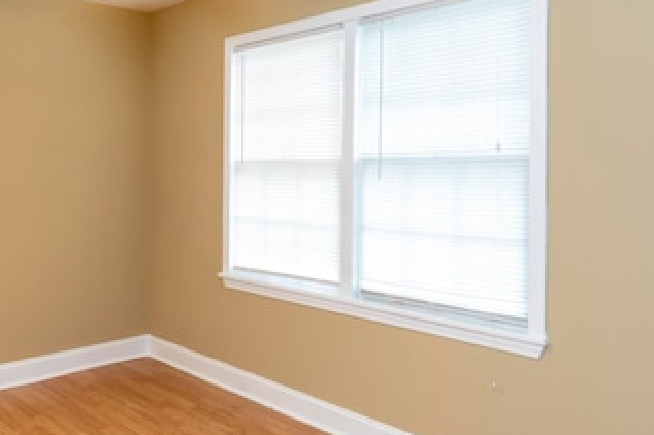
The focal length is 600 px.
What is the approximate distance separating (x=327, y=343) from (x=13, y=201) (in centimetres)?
222

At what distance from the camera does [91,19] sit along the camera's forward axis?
4.06 meters

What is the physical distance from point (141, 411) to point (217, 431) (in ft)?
1.74

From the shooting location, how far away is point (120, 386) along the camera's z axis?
3.88 metres

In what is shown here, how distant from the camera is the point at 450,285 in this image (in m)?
3.06

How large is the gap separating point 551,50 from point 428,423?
1786 mm

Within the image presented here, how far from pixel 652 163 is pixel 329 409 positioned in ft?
6.49

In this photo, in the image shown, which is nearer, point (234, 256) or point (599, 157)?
point (599, 157)

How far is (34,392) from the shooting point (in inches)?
144

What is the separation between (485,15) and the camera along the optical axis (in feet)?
9.51

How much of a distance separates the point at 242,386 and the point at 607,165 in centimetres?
245

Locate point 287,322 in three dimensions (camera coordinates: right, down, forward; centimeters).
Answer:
(-26, 63, 369)

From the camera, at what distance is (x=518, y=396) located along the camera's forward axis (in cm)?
286

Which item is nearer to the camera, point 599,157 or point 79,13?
point 599,157

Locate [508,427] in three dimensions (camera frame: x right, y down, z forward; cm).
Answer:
(75, 91, 289)

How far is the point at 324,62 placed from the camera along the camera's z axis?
3459 mm

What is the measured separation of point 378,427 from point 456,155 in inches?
56.8

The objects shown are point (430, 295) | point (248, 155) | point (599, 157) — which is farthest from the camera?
point (248, 155)

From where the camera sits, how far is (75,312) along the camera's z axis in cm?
410

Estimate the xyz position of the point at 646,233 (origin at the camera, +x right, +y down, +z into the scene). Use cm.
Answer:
(114, 5, 255)

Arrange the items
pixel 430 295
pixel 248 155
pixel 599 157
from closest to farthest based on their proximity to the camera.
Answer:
pixel 599 157, pixel 430 295, pixel 248 155

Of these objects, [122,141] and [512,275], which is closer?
[512,275]

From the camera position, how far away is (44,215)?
388cm
